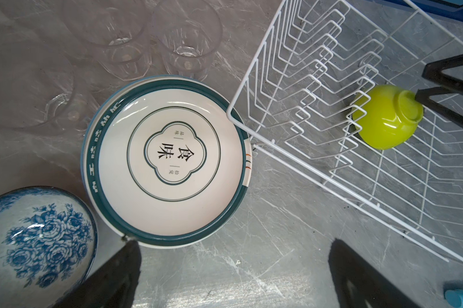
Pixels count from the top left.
What lateral correction lines the TCP up with the blue-and-white bowl at [25, 241]? Answer in a sentence.
I'd say 0.239 m to the left.
Advance the TCP 0.04 m along its approach direction: would it remain short of the blue-and-white bowl at [25, 241]?
yes
